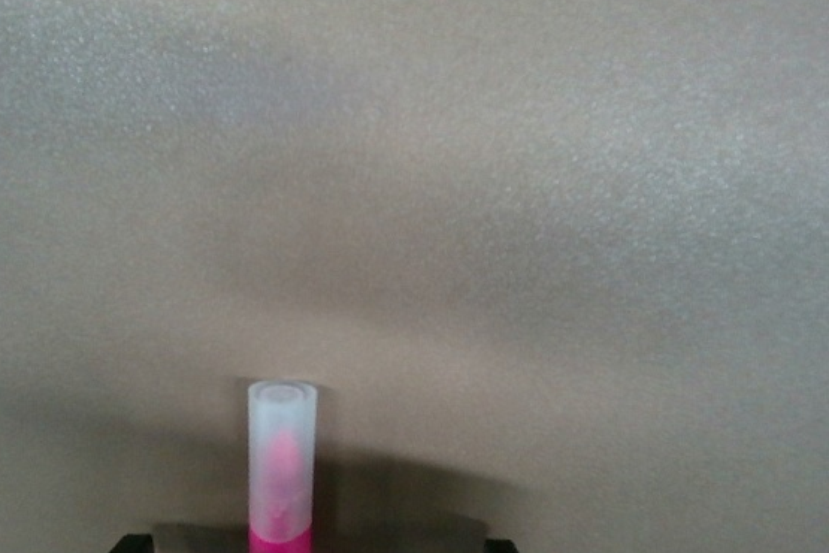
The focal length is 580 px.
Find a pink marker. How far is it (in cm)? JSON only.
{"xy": [280, 404], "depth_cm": 13.2}
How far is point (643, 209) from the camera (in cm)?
11.8
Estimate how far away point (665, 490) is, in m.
0.141
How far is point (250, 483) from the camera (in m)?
0.141
